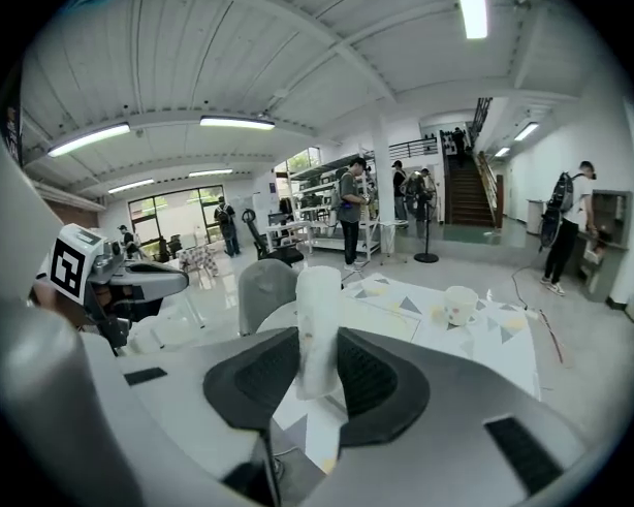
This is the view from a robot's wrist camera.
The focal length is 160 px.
Pixel [356, 222] is at a depth of 2.16 m.
Pixel [446, 270] is at a depth of 1.85 m.
Pixel [305, 144] is at a depth of 3.55 m.
Pixel [234, 336] is at a depth of 1.38 m.
Pixel [335, 255] is at a depth of 3.17 m.
